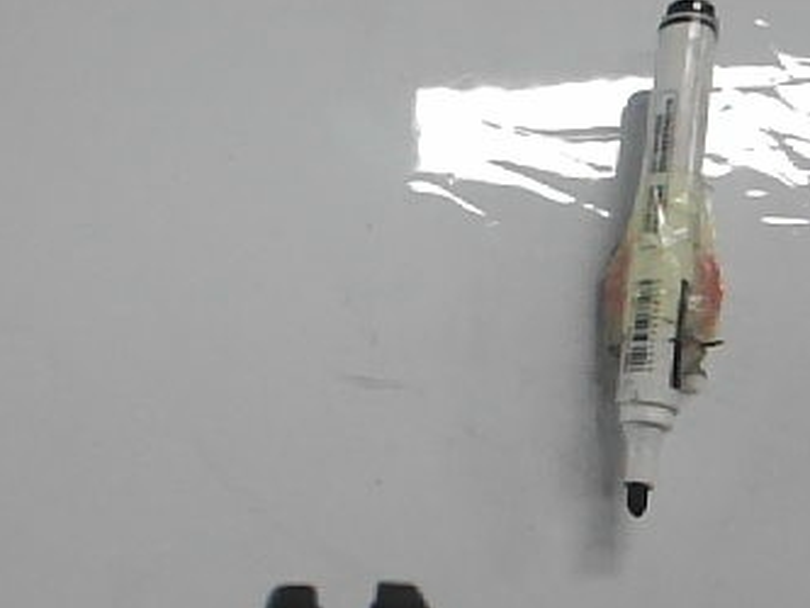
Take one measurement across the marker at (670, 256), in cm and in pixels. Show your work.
Real size ≈ 2.2 cm
Opposite edges: (628, 256), (711, 256)
Apparent size = 711 - 628 = 83 px
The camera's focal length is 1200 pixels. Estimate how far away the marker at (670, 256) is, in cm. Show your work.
Distance = focal length · real size / apparent size = 1200 · 2.2 / 83 = 31.8 cm
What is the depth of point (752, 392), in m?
0.31
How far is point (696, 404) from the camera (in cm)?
30.9
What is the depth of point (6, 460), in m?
0.30
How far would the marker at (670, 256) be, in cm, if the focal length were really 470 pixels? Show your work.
Distance = focal length · real size / apparent size = 470 · 2.2 / 83 = 12.5 cm
